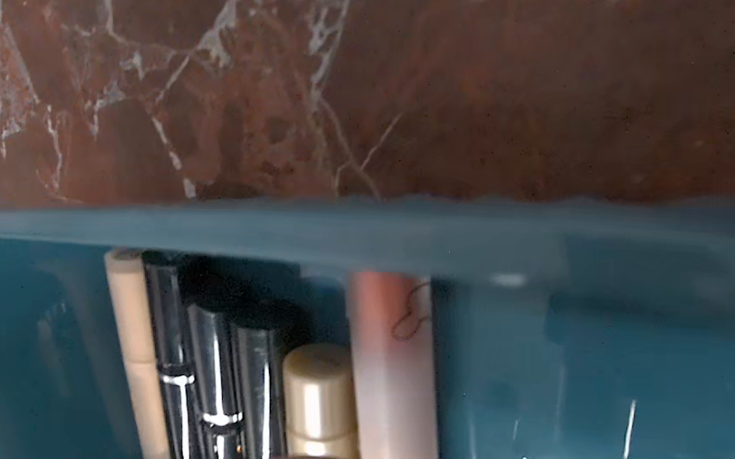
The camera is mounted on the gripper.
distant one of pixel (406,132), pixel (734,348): pixel (406,132)
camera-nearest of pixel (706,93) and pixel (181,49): pixel (706,93)
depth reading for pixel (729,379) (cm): 10
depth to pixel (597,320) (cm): 12
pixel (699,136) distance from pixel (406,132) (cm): 6
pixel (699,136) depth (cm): 10
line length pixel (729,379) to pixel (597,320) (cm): 2
